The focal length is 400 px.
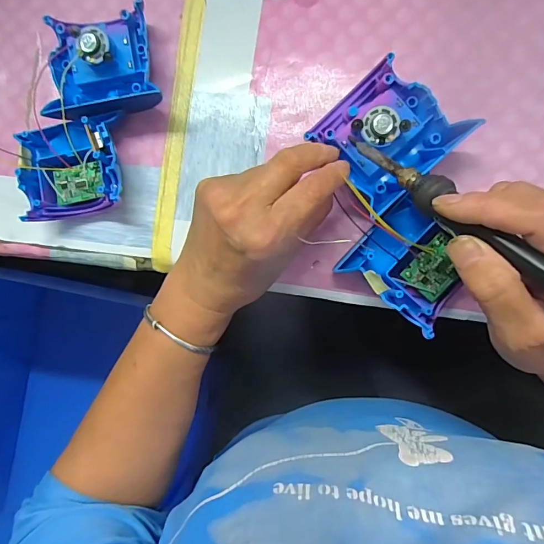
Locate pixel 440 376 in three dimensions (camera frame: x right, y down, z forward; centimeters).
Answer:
(16.7, 10.4, 41.2)

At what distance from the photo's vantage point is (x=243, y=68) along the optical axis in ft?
1.08

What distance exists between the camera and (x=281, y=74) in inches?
12.87

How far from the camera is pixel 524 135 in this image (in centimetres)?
30.5

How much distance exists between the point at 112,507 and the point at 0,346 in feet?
1.99

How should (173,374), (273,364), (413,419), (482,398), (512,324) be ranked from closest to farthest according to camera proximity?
(512,324), (173,374), (413,419), (482,398), (273,364)

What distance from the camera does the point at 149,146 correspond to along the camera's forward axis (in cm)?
34.0

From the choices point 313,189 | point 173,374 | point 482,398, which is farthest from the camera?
point 482,398

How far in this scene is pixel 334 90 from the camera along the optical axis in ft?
1.06

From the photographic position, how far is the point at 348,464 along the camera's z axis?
24.6cm

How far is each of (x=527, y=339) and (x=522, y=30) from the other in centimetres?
24.0

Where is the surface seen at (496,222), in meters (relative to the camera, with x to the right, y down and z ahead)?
(0.108, -0.024, 0.200)

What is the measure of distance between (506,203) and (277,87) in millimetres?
206

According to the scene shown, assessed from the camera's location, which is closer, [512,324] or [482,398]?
[512,324]

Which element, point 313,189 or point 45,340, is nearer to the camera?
point 313,189

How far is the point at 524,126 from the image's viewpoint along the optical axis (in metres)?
0.30

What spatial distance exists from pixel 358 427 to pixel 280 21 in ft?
1.05

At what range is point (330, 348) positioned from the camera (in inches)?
17.71

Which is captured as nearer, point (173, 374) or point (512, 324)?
point (512, 324)

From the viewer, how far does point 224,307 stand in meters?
0.29

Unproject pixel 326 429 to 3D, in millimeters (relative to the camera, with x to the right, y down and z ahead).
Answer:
(37, 109, 283)

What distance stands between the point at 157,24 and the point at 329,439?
354 millimetres

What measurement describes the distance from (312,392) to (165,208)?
0.827ft
